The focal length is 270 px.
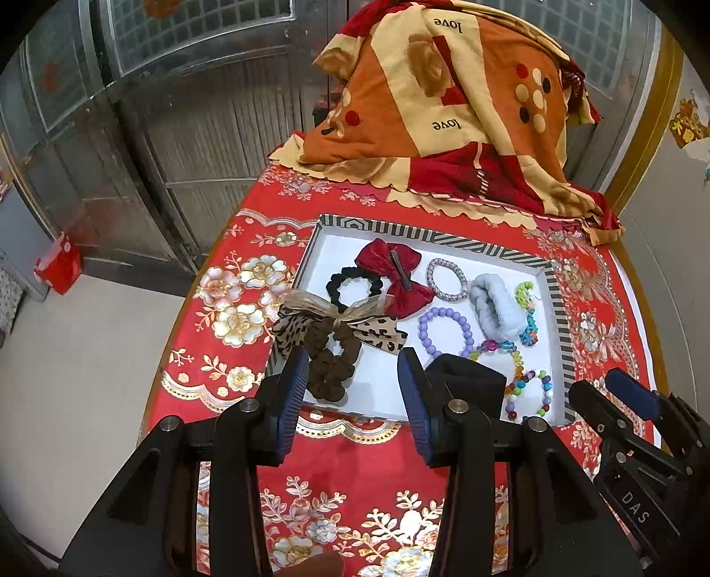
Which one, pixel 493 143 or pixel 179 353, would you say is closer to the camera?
pixel 179 353

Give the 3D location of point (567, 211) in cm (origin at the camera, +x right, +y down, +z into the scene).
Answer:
(43.6, -15.8, 40.9)

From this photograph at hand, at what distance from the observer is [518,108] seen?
38.8 centimetres

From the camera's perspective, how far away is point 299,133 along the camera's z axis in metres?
0.501

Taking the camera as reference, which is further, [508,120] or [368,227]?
[508,120]

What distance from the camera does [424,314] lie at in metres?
0.307

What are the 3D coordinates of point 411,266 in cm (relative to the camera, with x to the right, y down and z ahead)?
(7.3, -2.9, 33.1)

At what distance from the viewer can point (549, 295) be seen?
1.000ft

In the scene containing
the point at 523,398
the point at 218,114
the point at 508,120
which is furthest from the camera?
the point at 218,114

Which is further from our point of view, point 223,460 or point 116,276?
point 116,276

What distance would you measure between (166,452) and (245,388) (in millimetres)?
219

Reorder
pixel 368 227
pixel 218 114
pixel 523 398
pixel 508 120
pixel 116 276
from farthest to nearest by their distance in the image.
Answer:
pixel 116 276, pixel 218 114, pixel 508 120, pixel 368 227, pixel 523 398

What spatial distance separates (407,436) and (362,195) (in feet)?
1.161

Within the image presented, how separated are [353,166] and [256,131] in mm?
435

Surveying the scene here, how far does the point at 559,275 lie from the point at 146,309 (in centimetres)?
172.3

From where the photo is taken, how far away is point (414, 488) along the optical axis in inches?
8.05

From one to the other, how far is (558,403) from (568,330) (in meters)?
0.089

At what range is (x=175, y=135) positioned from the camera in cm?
66.9

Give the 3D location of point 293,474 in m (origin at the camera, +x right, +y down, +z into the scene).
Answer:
(-0.054, 0.174, 0.212)

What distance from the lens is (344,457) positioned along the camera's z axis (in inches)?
8.78

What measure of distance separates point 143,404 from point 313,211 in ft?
4.222

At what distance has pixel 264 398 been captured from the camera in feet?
0.272

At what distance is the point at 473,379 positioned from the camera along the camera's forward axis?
0.201 m
